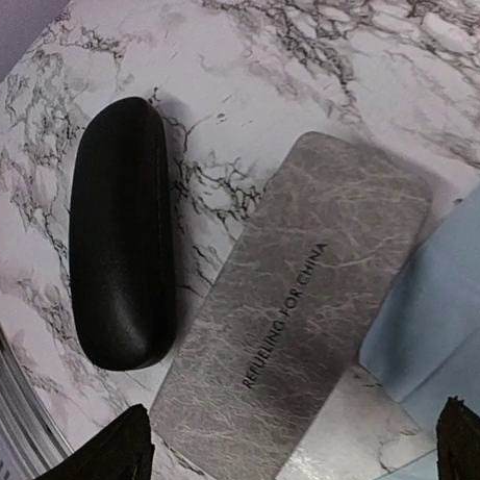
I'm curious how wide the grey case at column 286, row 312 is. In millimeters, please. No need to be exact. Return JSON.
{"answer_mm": 64}
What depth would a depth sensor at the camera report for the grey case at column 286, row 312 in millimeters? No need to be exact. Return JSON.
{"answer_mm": 142}
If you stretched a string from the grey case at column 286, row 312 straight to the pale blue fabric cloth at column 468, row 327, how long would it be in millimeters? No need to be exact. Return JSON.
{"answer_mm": 89}
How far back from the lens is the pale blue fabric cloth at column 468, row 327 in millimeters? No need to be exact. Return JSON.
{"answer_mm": 156}
